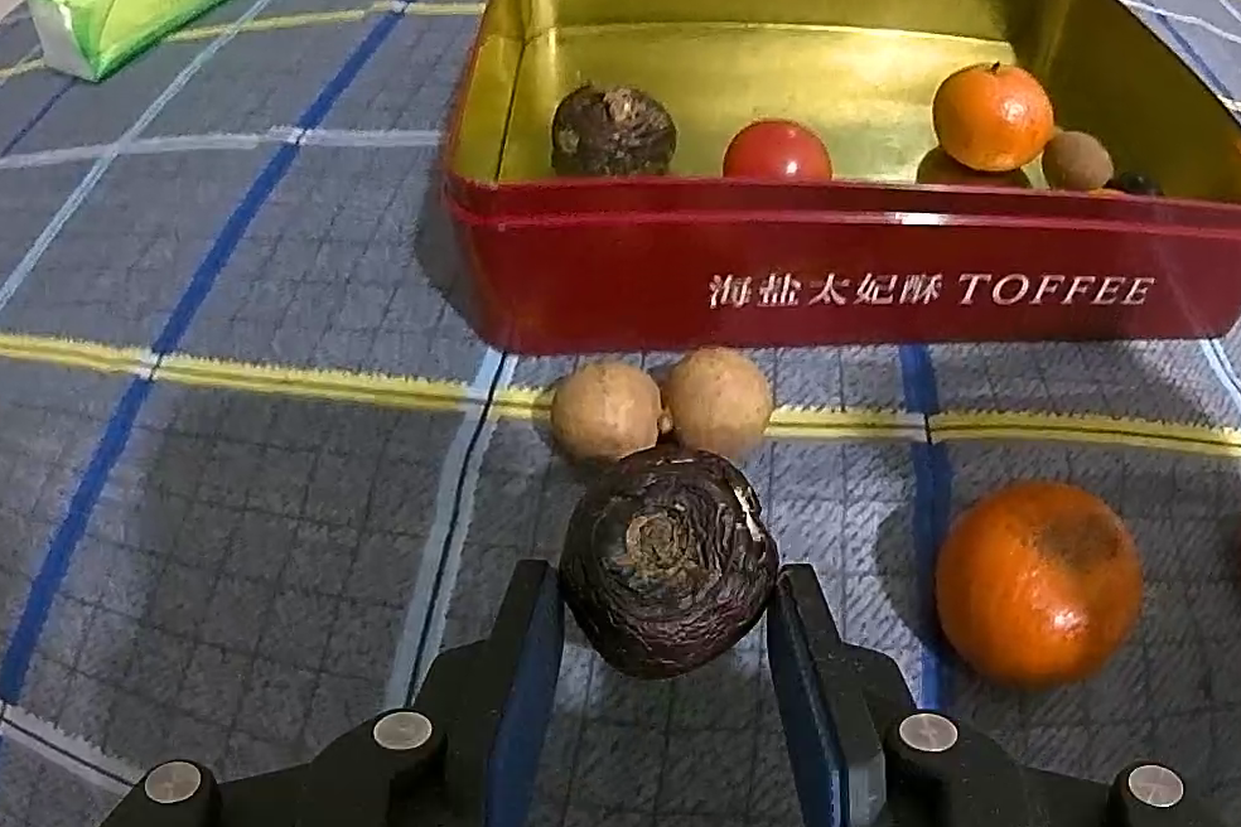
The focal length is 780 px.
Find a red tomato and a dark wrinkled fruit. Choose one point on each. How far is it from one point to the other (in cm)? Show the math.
Red tomato: at (777, 154), depth ≈ 20.3 cm
Dark wrinkled fruit: at (612, 131), depth ≈ 21.4 cm
Offset in the image plane ≈ 4.7 cm
Depth offset = 21.4 - 20.3 = 1.1 cm
Total distance = √(offset in the image plane² + depth offset²) = √(4.7² + 1.1²) = 4.8 cm
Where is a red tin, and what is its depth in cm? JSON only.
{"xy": [859, 286], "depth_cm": 17.7}
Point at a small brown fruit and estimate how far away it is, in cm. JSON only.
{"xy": [1076, 160], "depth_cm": 21.8}
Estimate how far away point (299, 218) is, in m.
0.228
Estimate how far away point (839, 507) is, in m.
0.164
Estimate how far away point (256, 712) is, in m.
0.134
